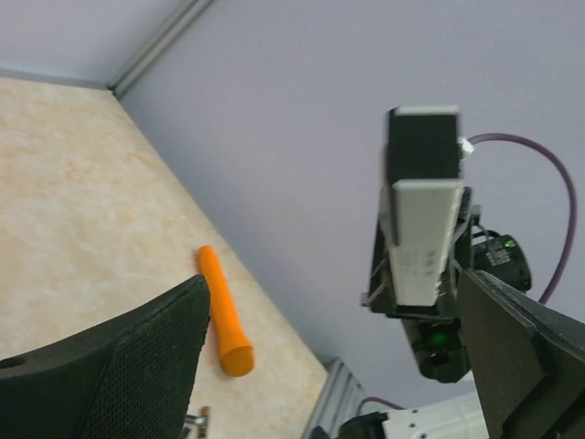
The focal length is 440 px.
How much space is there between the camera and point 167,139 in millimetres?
944

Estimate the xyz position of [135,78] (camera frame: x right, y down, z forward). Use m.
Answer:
(-0.318, -0.289, 0.928)

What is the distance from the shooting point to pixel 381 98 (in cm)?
79.8

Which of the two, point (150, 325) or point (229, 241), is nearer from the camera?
point (150, 325)

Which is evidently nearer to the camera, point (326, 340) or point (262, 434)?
point (262, 434)

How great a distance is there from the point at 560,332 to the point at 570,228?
2.581 feet

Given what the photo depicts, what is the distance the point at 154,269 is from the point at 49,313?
18.3 cm

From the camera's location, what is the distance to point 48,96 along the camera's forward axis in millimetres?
737

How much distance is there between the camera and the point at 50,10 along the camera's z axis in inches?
26.51

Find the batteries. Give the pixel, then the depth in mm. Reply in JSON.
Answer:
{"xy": [197, 422], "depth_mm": 552}

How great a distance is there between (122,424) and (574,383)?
0.086 m

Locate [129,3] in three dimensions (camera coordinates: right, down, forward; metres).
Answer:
(-0.271, -0.363, 0.762)

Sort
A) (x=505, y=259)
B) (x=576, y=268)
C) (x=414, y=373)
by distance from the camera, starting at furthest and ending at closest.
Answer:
1. (x=414, y=373)
2. (x=576, y=268)
3. (x=505, y=259)

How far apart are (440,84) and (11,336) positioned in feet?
2.362

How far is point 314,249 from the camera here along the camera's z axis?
893 mm

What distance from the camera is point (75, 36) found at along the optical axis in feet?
2.467

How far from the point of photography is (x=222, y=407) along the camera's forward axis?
60.2cm

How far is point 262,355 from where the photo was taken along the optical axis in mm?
738
